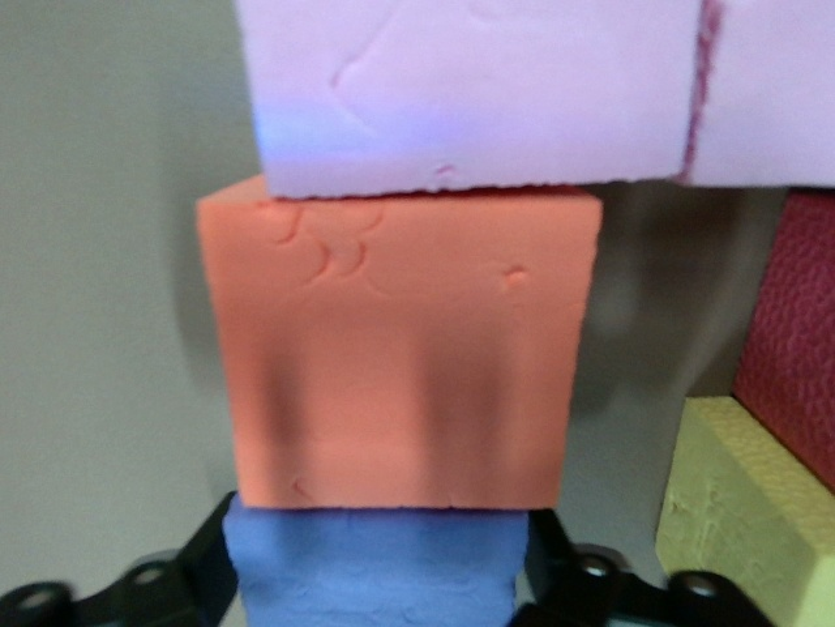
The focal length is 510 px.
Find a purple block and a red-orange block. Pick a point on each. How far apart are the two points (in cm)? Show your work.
Purple block: pixel (379, 575), depth ≈ 11.1 cm
Red-orange block: pixel (398, 348), depth ≈ 8.4 cm
Offset across the image ≈ 5.2 cm
Depth offset = 11.1 - 8.4 = 2.7 cm
Total distance = sqrt(offset across the image^2 + depth offset^2) = sqrt(5.2^2 + 2.7^2) = 5.9 cm
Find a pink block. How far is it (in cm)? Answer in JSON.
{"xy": [470, 93], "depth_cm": 6.7}
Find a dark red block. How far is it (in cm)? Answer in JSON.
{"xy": [796, 333], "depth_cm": 12.5}
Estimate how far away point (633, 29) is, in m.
0.064
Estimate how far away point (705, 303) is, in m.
0.144
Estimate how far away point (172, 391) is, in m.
0.160
